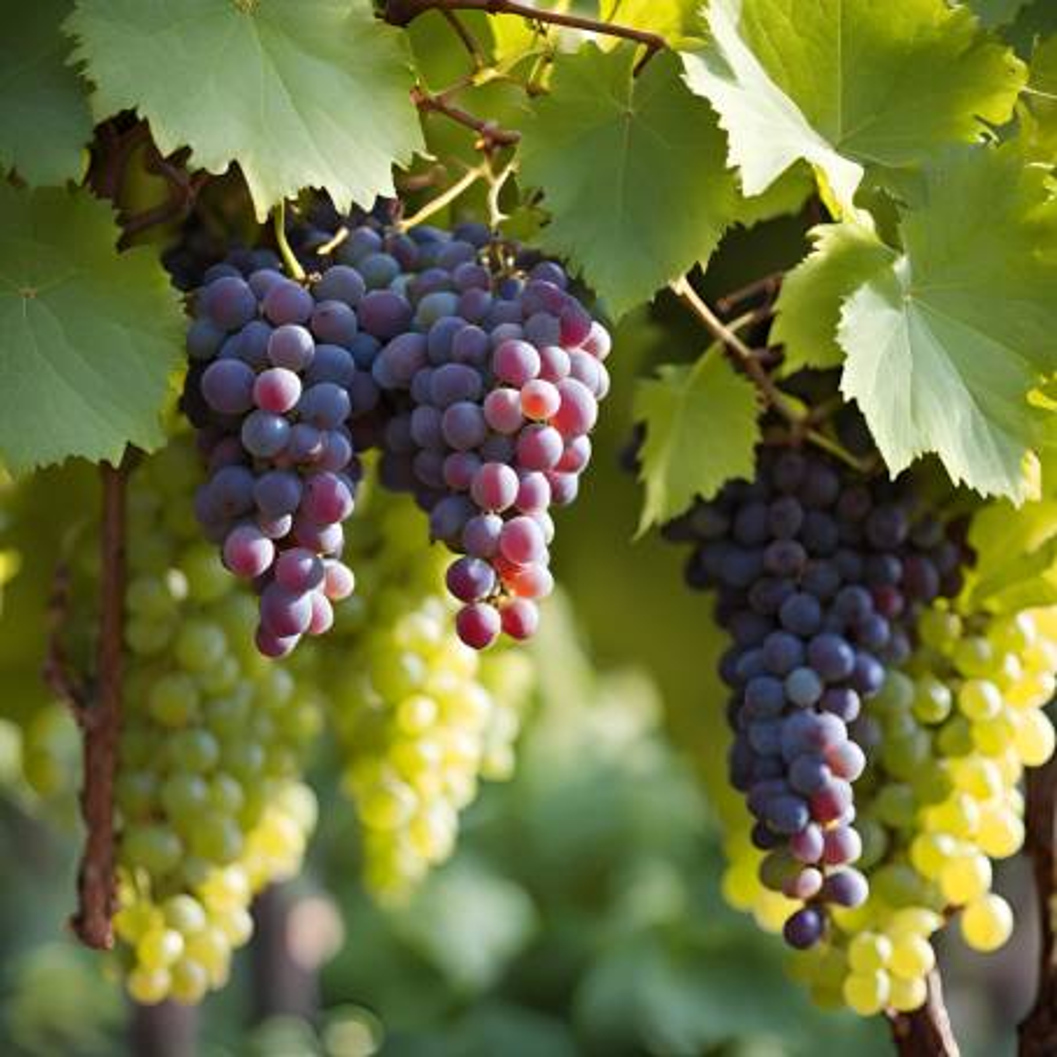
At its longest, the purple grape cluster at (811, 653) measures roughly 0.195 m.
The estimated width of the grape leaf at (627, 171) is 0.090 m.
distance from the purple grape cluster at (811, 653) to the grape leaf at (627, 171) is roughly 0.214 m
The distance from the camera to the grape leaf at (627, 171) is 1.070 m.
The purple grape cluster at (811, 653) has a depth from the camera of 1.162 m.
